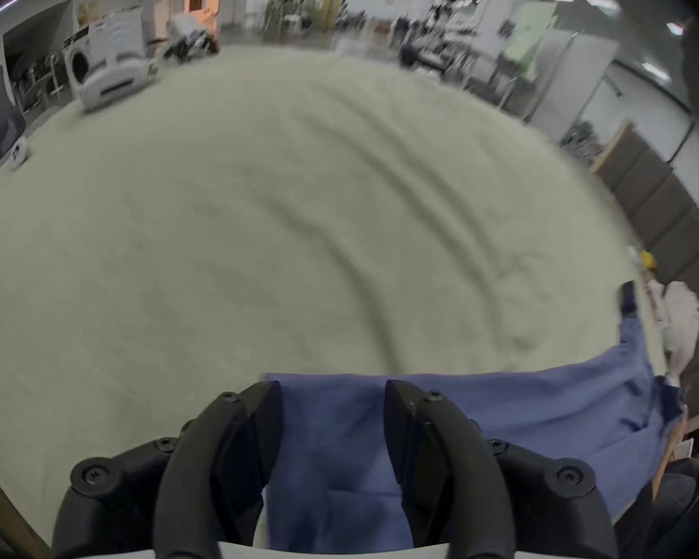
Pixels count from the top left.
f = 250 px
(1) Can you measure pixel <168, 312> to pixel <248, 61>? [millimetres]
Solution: about 640mm
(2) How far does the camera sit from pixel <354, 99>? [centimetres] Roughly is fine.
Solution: about 34cm
